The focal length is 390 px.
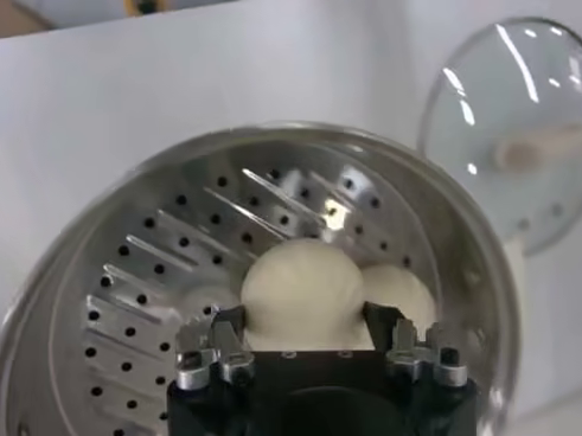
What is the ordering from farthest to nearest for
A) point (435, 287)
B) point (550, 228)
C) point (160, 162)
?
1. point (550, 228)
2. point (435, 287)
3. point (160, 162)

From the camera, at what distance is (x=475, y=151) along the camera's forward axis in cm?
47.1

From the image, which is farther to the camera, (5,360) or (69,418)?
(69,418)

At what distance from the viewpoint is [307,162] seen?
264mm

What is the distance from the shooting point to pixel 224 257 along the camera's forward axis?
26.0 cm

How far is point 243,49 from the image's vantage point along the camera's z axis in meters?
0.383

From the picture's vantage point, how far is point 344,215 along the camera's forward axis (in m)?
0.280

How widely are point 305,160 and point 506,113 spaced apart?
0.341m

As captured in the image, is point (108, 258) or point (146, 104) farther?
point (146, 104)

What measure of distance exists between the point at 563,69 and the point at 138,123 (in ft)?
1.673

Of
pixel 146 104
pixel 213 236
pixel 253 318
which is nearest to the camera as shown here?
pixel 253 318

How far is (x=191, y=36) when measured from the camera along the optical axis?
368 mm

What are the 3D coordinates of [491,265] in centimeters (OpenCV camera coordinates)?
(12.4, 3.0, 24.1)

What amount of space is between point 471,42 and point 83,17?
702 mm

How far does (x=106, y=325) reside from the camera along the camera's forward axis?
0.245 meters

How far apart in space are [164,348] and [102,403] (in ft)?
0.173

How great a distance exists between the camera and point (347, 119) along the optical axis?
423 millimetres

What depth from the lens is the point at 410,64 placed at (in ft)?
1.419

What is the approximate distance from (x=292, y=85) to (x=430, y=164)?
23.1 cm

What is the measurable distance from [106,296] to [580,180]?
58.6 cm

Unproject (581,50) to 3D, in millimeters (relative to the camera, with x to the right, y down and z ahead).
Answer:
(366, -211, 492)

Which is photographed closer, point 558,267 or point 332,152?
point 332,152

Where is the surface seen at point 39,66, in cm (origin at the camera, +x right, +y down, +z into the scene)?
(-21.9, -13.2, 33.9)
